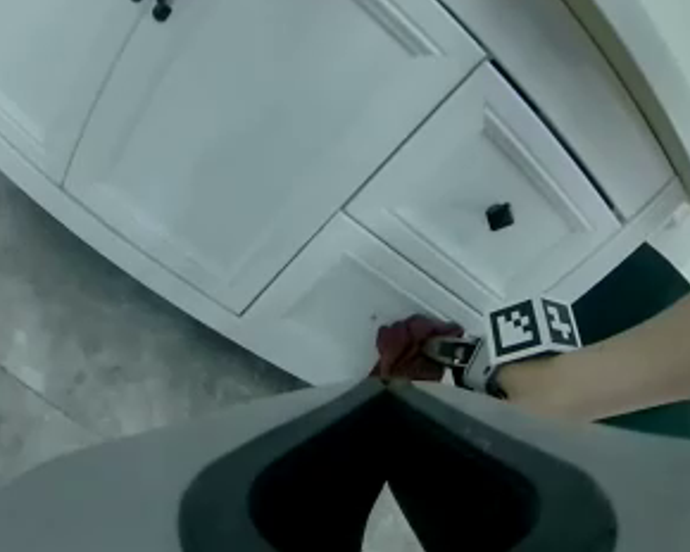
Where in the image can you see the cloth? Answer: (412, 348)
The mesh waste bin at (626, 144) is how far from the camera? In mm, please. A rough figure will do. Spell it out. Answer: No mesh waste bin in this image.
Does the spot at (234, 132) appear closer to the camera than the spot at (136, 289) in this picture? Answer: Yes.
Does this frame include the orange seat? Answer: No.
What's the camera's distance to the spot at (348, 151)? In mm, please. A rough figure will do. Spell it out. Answer: Three hundred fifty-one millimetres.
Locate the cabinet with one point. Answer: (248, 58)
